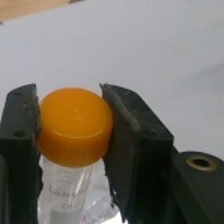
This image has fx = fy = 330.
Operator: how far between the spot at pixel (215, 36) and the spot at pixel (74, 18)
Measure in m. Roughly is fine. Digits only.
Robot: 0.17
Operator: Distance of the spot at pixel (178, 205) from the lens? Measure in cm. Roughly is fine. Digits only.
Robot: 8
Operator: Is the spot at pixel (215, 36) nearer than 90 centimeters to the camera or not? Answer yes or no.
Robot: Yes.
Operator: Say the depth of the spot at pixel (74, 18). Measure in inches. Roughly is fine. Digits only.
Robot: 16
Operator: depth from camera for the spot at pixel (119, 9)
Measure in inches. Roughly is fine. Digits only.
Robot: 17
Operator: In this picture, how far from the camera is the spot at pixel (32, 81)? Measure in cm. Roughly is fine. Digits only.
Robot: 30
